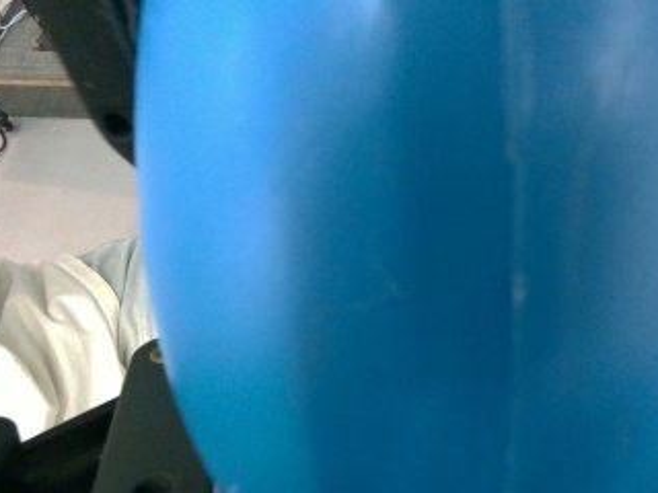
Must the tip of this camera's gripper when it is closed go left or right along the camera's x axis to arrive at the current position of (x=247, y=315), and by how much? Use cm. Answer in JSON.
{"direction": "left", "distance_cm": 2.6}

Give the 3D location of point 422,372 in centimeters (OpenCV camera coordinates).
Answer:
(1.1, 1.5, 5.1)

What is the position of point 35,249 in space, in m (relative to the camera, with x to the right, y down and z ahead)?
(-0.720, 0.008, 1.142)

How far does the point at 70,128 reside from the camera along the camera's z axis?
1.309 meters

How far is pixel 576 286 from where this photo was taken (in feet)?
0.158

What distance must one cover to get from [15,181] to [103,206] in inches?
11.14

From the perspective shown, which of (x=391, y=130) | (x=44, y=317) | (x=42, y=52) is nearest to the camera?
(x=391, y=130)

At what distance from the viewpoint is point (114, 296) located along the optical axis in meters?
0.437

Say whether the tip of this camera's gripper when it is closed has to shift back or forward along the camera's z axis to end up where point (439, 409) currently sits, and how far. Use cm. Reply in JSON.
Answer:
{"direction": "back", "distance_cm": 5.9}

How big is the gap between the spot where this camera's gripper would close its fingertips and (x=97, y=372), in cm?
36.7

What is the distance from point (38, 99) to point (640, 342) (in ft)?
5.423

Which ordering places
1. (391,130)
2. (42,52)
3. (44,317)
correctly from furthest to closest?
(42,52), (44,317), (391,130)

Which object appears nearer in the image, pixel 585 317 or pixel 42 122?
pixel 585 317

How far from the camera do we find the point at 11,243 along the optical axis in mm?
1161

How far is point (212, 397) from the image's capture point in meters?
0.061

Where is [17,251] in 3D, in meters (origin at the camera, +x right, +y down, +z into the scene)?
(-0.767, 0.013, 1.147)

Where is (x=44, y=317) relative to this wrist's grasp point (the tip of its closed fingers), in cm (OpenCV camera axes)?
(-25.6, 5.4, 28.0)

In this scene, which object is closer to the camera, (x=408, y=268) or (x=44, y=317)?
(x=408, y=268)

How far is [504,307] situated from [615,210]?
0.016 metres

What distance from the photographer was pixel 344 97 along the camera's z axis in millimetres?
46

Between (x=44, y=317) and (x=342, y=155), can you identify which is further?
(x=44, y=317)

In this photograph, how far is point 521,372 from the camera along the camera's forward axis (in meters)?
0.051

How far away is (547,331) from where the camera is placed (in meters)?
0.049

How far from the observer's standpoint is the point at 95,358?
396 millimetres

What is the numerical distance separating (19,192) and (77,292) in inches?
40.14

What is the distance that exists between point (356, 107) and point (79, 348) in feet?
1.376

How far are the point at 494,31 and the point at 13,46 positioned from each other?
1827mm
